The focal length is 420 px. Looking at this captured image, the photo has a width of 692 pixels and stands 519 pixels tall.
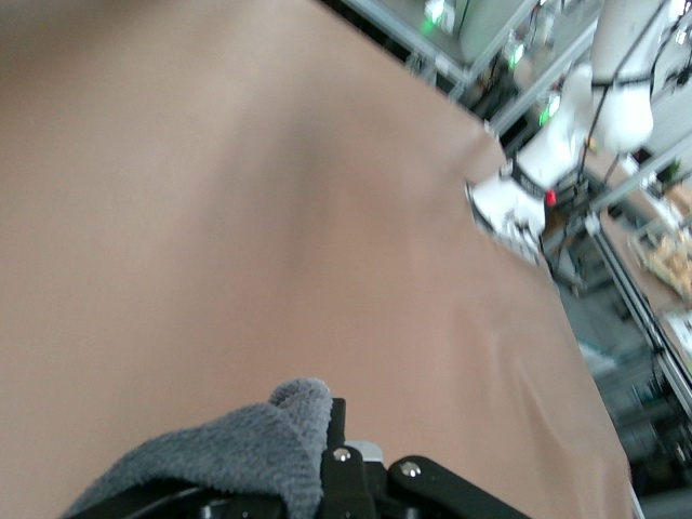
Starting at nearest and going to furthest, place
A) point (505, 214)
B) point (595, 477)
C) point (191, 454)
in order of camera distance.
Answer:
point (191, 454), point (595, 477), point (505, 214)

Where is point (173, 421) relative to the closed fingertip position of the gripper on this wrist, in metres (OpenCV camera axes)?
(-0.148, 0.079, 0.211)

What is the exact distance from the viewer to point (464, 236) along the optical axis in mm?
937

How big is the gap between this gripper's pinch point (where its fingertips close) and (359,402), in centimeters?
35.2

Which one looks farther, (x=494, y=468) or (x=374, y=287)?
(x=374, y=287)

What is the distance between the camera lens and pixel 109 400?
357 millimetres

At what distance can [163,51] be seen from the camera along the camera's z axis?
72.8 cm

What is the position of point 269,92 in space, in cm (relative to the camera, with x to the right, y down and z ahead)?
(-16.1, -34.8, 84.6)

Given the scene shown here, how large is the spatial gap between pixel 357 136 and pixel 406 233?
283 mm

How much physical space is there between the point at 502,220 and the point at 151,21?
2.796 ft

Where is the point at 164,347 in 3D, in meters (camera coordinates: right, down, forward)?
(-0.182, 0.082, 0.412)

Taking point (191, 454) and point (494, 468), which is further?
point (494, 468)

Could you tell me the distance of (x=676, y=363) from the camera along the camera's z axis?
4.190 ft

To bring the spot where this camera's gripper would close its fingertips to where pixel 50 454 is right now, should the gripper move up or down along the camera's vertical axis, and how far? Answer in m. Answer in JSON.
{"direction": "down", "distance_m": 0.082}

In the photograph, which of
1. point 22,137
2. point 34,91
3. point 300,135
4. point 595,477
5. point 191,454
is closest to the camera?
point 191,454

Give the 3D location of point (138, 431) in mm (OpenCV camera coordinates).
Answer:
(-180, 143, 355)

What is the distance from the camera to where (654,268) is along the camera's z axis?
170.2 centimetres

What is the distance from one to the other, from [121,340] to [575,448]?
69.3 centimetres

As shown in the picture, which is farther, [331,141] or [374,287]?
[331,141]

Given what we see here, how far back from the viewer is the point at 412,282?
0.72 m

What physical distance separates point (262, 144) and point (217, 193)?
173 millimetres

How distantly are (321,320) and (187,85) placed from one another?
470 mm

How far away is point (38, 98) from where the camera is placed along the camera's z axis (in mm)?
512

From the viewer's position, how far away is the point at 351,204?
2.494 feet

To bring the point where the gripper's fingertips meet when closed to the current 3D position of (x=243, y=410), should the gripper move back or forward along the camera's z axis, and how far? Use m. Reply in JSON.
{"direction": "back", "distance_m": 0.052}

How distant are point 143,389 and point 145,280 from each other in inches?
4.77

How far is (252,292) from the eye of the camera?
51.3cm
